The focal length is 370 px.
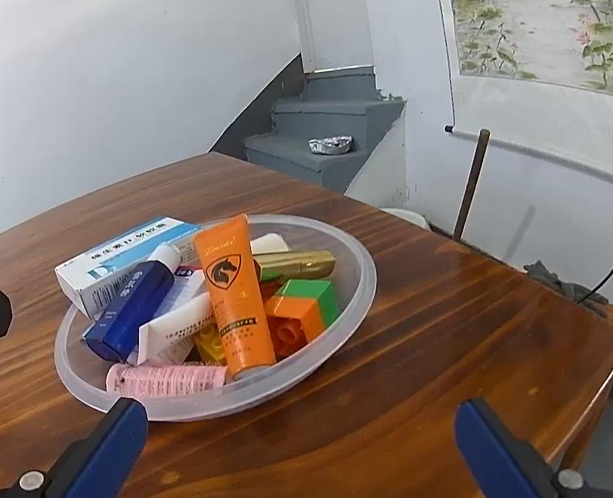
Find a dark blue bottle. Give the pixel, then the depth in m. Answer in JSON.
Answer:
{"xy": [135, 305], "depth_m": 0.203}

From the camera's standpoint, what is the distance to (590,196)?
2.728ft

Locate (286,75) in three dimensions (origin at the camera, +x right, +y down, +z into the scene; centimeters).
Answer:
(-11.9, -109.9, 214.8)

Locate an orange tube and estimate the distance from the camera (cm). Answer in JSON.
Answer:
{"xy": [236, 299], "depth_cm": 19.5}

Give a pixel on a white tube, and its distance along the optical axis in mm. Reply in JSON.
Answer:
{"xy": [178, 328], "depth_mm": 188}

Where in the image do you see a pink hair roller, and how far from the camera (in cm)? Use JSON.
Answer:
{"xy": [166, 379], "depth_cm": 17.3}

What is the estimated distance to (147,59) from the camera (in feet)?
5.677

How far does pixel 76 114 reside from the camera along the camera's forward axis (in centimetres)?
164.4

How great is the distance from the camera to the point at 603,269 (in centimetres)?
84.1

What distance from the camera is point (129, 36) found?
1627 millimetres

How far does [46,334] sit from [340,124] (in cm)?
152.9

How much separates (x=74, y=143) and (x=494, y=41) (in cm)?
200.5

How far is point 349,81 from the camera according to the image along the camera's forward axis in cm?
182.5

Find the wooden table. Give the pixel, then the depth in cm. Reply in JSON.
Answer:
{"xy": [428, 365], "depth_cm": 19.6}

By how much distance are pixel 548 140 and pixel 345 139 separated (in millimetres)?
867

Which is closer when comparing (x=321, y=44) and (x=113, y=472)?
(x=113, y=472)

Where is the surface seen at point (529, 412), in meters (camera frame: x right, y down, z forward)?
(0.116, 0.080, 0.152)

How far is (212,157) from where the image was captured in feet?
2.935

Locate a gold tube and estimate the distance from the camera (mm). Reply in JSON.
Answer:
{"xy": [295, 263], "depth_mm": 257}

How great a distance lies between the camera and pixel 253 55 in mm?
2003

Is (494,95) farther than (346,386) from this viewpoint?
Yes

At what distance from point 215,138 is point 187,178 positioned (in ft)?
4.916
